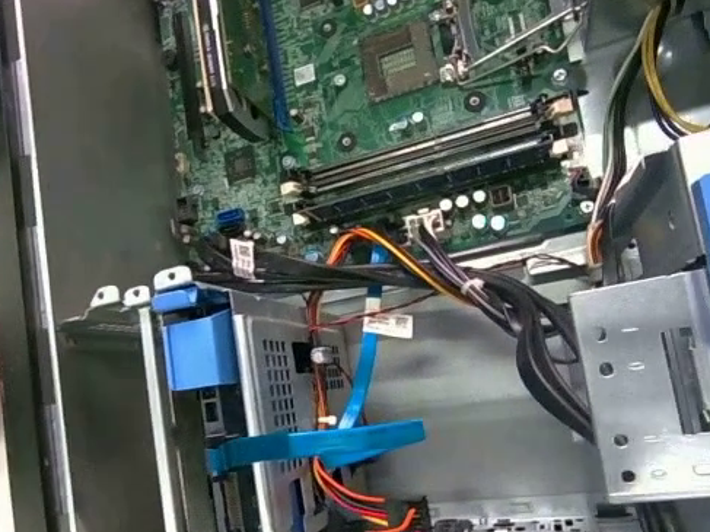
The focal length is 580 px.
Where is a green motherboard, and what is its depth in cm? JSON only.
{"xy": [368, 80], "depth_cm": 34.5}
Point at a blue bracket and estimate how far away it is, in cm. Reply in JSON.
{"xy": [338, 448], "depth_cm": 17.7}
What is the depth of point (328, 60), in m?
0.356
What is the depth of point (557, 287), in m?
0.314
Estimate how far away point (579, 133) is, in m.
0.296
